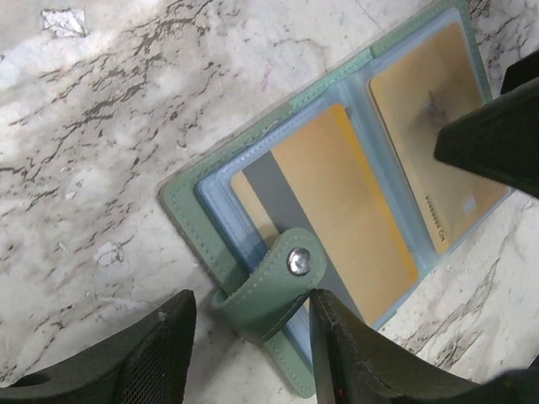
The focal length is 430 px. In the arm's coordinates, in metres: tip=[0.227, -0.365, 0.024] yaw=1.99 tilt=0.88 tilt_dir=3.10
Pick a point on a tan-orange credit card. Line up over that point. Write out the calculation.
Tan-orange credit card: pixel (307, 189)
Spot straight below the gripper: (251, 298)
Error right in the image ≈ 0.023 m
Error up in the image ≈ 0.038 m
Image right, in the arm's axes = (cos(yaw), sin(yaw)) = (cos(1.99), sin(1.99)) = (-0.407, 0.913)
Image up, in the arm's axes = (-sin(yaw), cos(yaw)) = (-0.913, -0.407)
Move = error right · image right + error up · image up = 0.023 · (-0.407, 0.913) + 0.038 · (-0.913, -0.407) = (-0.044, 0.006) m
New position = tip + move = (0.227, -0.365) + (-0.044, 0.006) = (0.183, -0.359) m
Length of the move = √((-0.044)² + 0.006²) = 0.044 m
Lined up to begin with (within 0.02 m)? 0.044 ≥ 0.02, so no
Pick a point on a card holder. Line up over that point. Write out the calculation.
Card holder: pixel (328, 172)
Spot straight below the gripper: (251, 298)
Error right in the image ≈ 0.033 m
Error up in the image ≈ 0.044 m
Image right, in the arm's axes = (cos(yaw), sin(yaw)) = (cos(1.99), sin(1.99)) = (-0.407, 0.913)
Image up, in the arm's axes = (-sin(yaw), cos(yaw)) = (-0.913, -0.407)
Move = error right · image right + error up · image up = 0.033 · (-0.407, 0.913) + 0.044 · (-0.913, -0.407) = (-0.054, 0.012) m
New position = tip + move = (0.227, -0.365) + (-0.054, 0.012) = (0.173, -0.353) m
Length of the move = √((-0.054)² + 0.012²) = 0.055 m
Lined up to begin with (within 0.02 m)? 0.055 ≥ 0.02, so no
